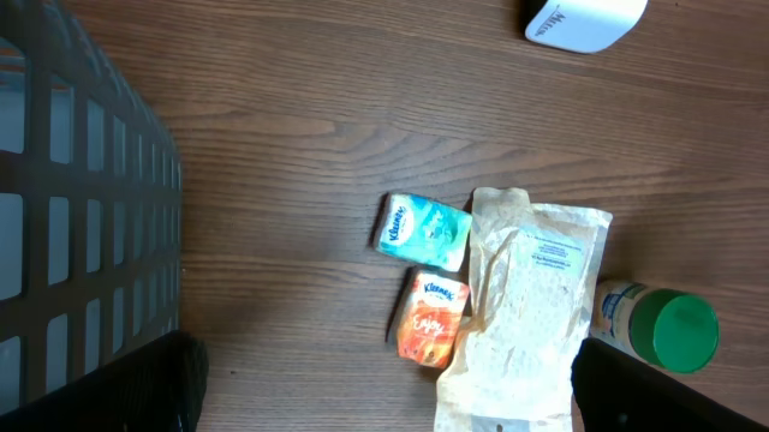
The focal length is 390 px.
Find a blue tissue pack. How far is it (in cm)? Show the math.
Location: (423, 232)
Opposite edges: (381, 219), (466, 241)
Size in pixels = √((466 − 381)² + (241 − 219)²) = 88 px
Physical size ≈ 7.5 cm
Depth = focal length × physical size / size in pixels = 390 × 7.5 / 88 = 33.2 cm
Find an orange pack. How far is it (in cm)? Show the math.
Location: (425, 324)
Opposite edges: (414, 360), (442, 277)
Size in pixels = √((442 − 414)² + (360 − 277)²) = 88 px
Physical size ≈ 7.5 cm
Depth = focal length × physical size / size in pixels = 390 × 7.5 / 88 = 33.2 cm
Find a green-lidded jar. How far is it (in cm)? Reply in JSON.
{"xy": [655, 322], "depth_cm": 31.2}
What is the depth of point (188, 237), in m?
0.318
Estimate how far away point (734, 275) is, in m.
0.432
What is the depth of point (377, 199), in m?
0.349
